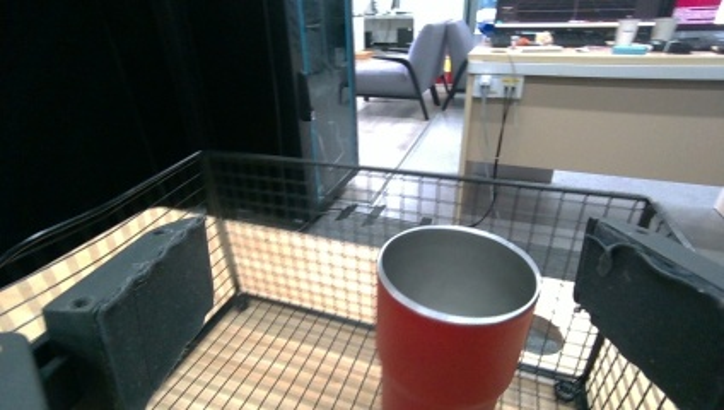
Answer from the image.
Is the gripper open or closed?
The gripper is open, with its two dark jaws spread wide apart.
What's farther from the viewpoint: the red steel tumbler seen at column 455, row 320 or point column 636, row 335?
The red steel tumbler seen at column 455, row 320.
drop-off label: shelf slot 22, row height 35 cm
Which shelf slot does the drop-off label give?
Slot 22
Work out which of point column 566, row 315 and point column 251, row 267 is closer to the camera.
Point column 566, row 315.
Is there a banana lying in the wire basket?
No, there is no banana in the basket.
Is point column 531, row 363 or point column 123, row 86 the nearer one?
Point column 531, row 363.
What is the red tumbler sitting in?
The red tumbler is in a black wire basket.
